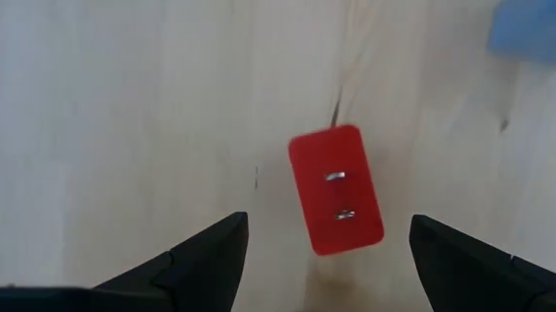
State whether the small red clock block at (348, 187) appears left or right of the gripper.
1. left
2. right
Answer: 2
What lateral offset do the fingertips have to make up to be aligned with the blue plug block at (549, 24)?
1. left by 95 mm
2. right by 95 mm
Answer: 2
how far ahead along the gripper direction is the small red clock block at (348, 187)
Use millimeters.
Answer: 22 mm
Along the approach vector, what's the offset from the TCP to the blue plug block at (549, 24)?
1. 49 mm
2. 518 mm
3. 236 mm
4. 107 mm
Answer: 1
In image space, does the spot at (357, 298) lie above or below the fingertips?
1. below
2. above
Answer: 1
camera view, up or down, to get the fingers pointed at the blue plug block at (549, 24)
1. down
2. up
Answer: 2
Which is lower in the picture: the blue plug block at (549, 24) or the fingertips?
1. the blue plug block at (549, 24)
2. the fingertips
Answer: 2
